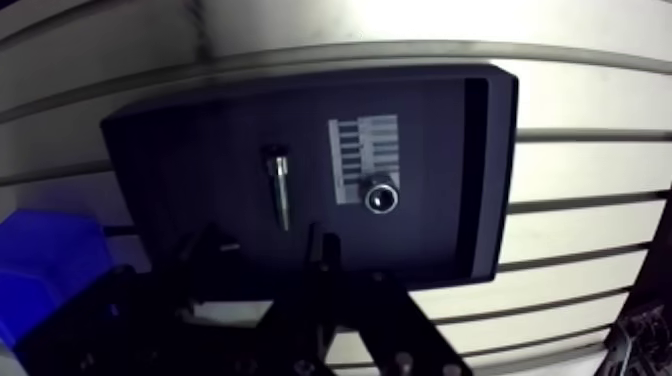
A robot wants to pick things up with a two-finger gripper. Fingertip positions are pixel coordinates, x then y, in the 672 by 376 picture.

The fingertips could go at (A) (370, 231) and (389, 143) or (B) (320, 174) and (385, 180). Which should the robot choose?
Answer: A

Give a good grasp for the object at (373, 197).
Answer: [[343, 197], [416, 183]]

